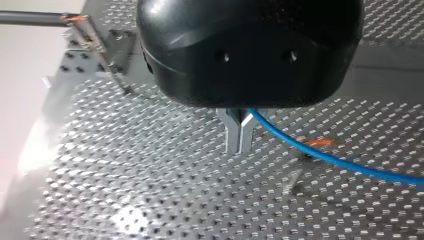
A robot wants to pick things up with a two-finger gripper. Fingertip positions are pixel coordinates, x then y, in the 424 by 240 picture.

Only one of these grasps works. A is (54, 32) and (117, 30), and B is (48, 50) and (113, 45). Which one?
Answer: A

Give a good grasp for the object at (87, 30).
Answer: [[76, 50], [94, 16]]

